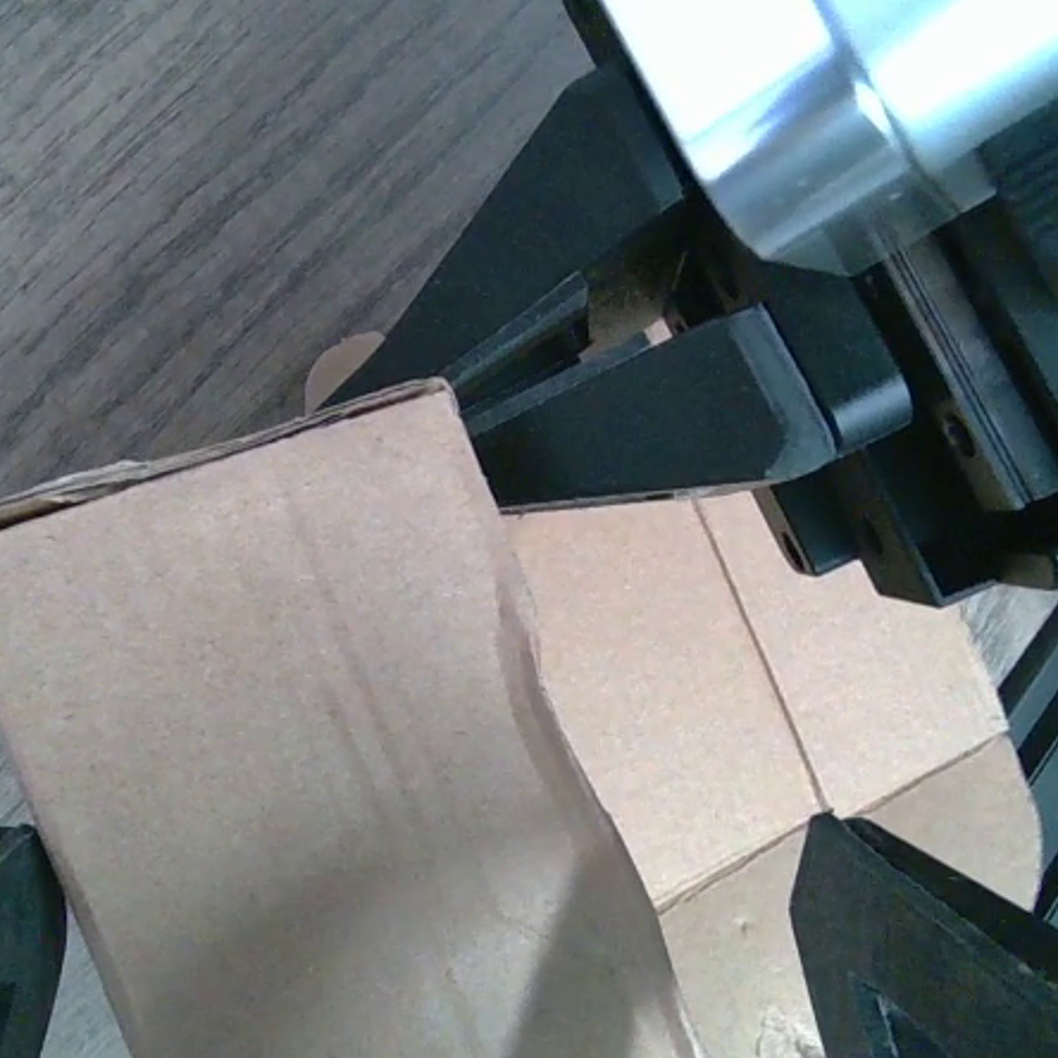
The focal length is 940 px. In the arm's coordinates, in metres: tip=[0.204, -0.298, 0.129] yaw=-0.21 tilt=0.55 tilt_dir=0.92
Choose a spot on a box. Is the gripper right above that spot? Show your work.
Box: pixel (284, 685)
Where the gripper would land: (424, 870)
Error right in the image ≈ -0.014 m
Error up in the image ≈ 0.019 m
Image right, in the arm's axes = (cos(yaw), sin(yaw)) = (cos(-0.21), sin(-0.21)) = (0.978, -0.208)
Image up, in the arm's axes = (-sin(yaw), cos(yaw)) = (0.208, 0.978)
Move = error right · image right + error up · image up = -0.014 · (0.978, -0.208) + 0.019 · (0.208, 0.978) = (-0.010, 0.021) m
Target = tip + move = (0.204, -0.298) + (-0.010, 0.021) = (0.194, -0.277) m
Distance to move = √((-0.010)² + 0.021²) = 0.023 m
Lined up (within 0.02 m)? 0.023 ≥ 0.02, so no
